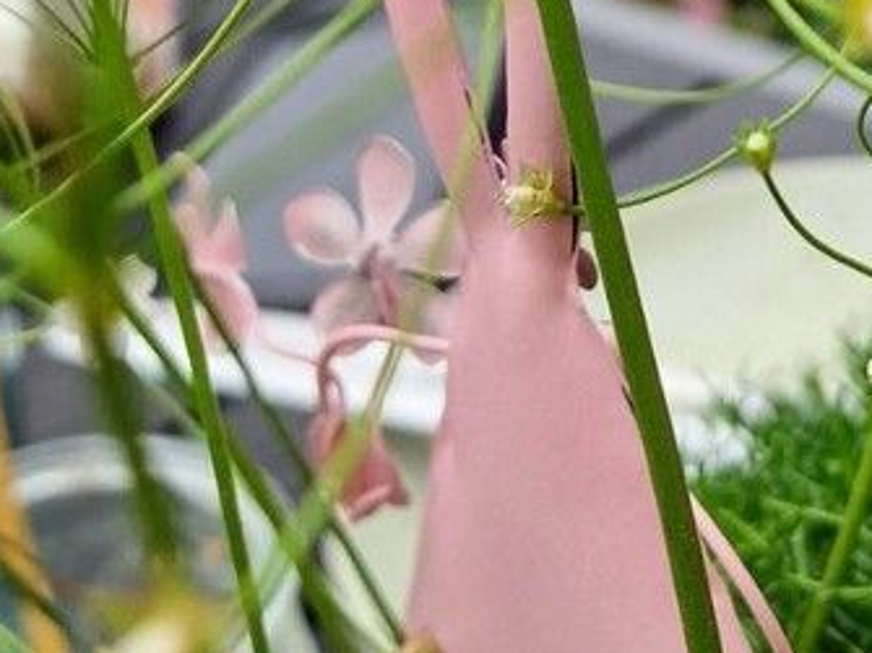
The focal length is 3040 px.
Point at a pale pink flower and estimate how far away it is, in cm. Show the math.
Pixel: (376, 248)
Edges: (363, 146), (415, 331)
Size in the image = √((415 − 363)² + (331 − 146)²) = 192 px
True size ≈ 1.2 cm
Distance from the camera = focal length × true size ÷ size in the image = 3040 × 1.2 ÷ 192 = 19.0 cm
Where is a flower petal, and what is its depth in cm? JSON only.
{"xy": [383, 188], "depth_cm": 19.2}
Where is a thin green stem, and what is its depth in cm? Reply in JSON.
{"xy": [573, 84], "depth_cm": 15.5}
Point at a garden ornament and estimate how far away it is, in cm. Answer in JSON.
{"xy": [542, 427], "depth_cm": 17.7}
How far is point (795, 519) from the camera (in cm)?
21.1
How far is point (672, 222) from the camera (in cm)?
27.7
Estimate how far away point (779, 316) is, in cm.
26.6
